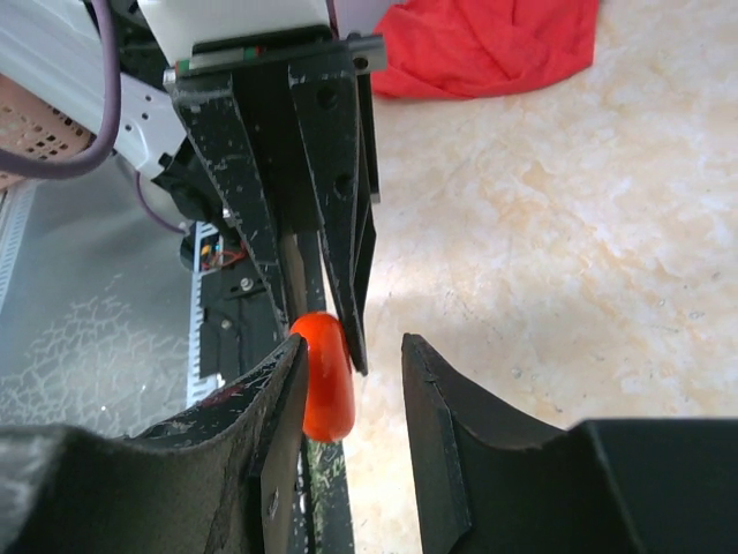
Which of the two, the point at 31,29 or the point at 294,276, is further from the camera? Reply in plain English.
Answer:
That would be the point at 31,29.
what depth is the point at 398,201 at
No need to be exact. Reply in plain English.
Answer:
Depth: 502 mm.
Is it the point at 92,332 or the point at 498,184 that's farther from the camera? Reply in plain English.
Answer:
The point at 92,332 is further.
